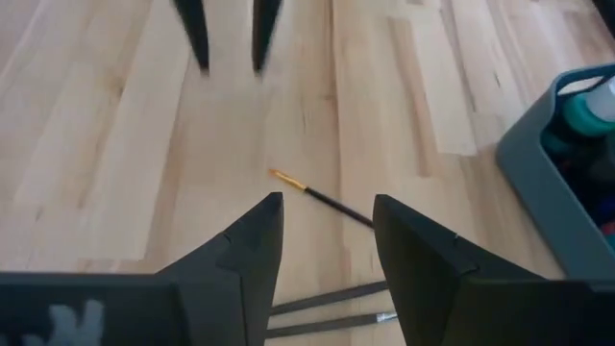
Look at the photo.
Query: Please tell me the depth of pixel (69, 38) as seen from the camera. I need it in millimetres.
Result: Approximately 271mm
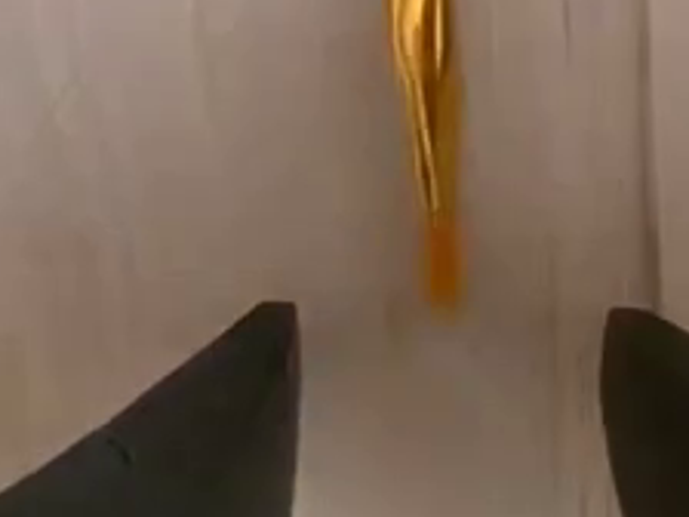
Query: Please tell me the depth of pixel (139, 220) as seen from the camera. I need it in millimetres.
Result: Approximately 112mm
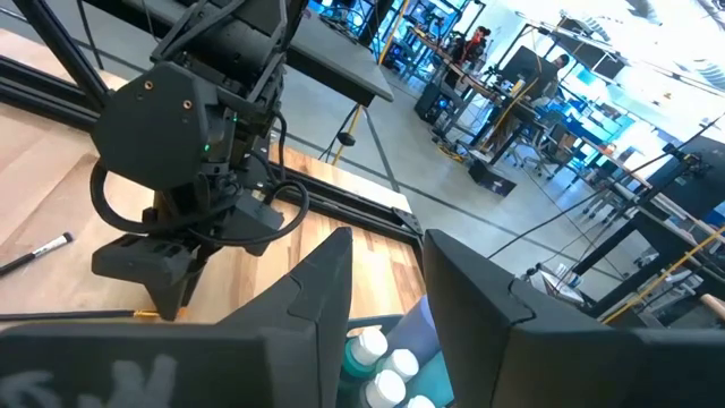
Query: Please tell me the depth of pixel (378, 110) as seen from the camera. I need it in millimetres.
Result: Approximately 4561mm
